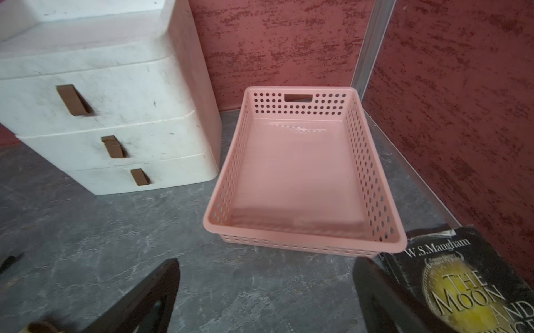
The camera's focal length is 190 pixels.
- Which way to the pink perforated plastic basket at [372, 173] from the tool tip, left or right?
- I'm going with right.
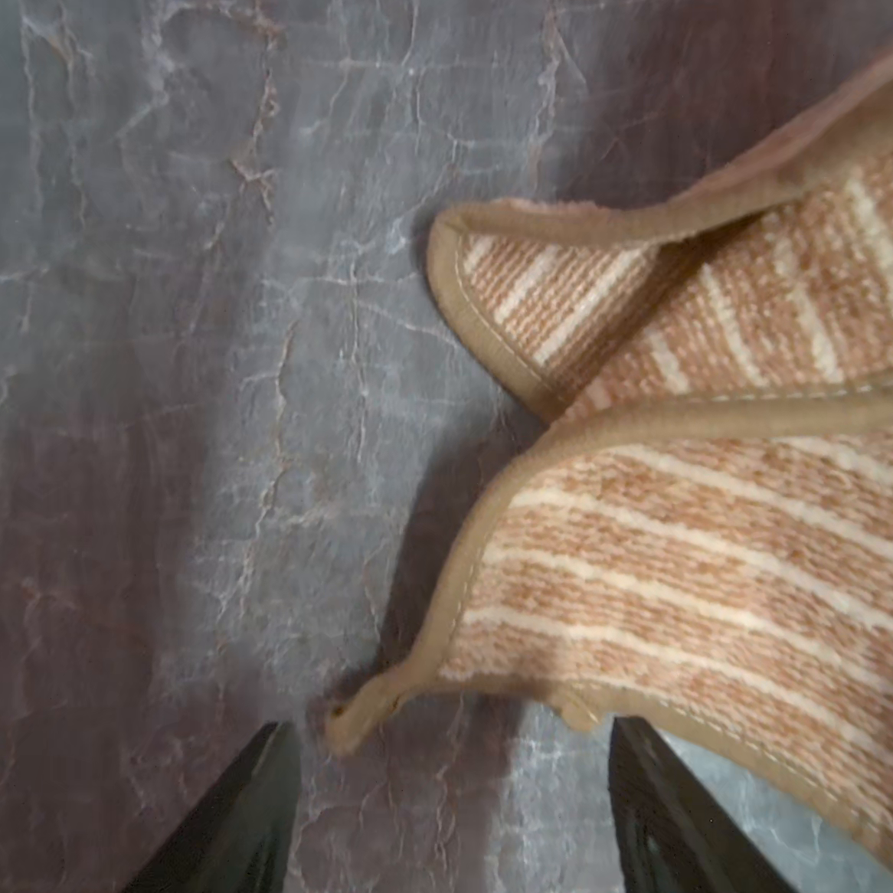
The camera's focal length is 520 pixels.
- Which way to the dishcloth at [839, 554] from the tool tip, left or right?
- I'm going with right.
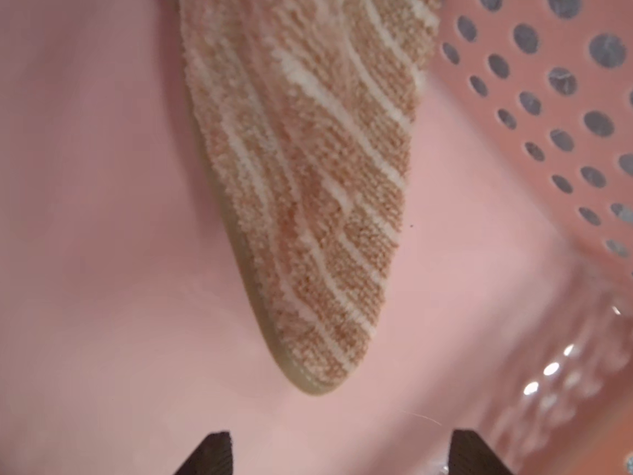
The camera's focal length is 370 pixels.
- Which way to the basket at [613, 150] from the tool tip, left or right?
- I'm going with right.
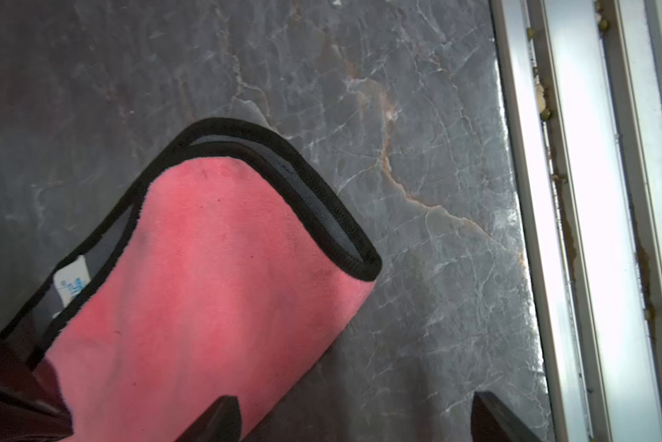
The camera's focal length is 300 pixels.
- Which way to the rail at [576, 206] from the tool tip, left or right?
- I'm going with right.
